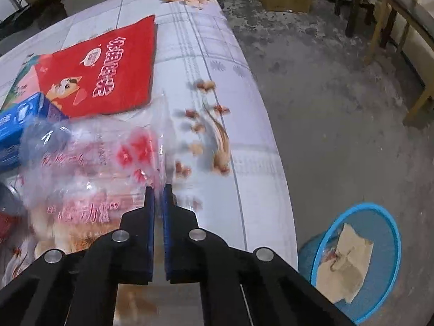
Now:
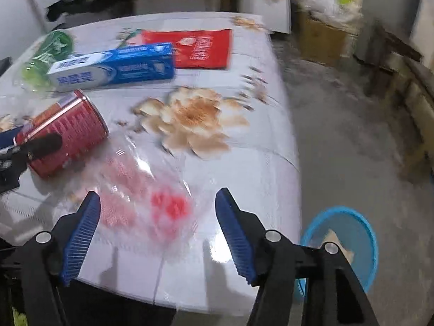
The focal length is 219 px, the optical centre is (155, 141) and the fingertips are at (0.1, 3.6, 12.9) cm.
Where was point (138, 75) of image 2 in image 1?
[17, 158]
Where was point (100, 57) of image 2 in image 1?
out of view
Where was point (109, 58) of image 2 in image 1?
out of view
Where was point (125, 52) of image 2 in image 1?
out of view
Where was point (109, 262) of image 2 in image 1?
out of view
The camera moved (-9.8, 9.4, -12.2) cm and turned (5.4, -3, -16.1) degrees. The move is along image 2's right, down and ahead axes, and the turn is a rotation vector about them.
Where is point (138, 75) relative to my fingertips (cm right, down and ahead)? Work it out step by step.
Same point in image 1: (17, 158)
Lens distortion: too large to triangulate
Depth ≈ 31.0 cm
Right of the camera ≈ -2.6 cm
Down from the camera ≈ -9.6 cm
From the fingertips = (right, down, depth) - fingertips = (-2.6, -9.6, 31.0) - (0.1, 3.6, 12.9) = (-2.7, -13.2, 18.1) cm
If I closed now, would that point be between the fingertips? no
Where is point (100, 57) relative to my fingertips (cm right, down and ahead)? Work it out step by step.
Same point in image 1: out of view, so can't triangulate
Depth ≈ 30.1 cm
Right of the camera ≈ -8.2 cm
Down from the camera ≈ -12.5 cm
From the fingertips = (right, down, depth) - fingertips = (-8.2, -12.5, 30.1) - (0.1, 3.6, 12.9) = (-8.3, -16.1, 17.2) cm
If I closed now, would that point be between the fingertips? no
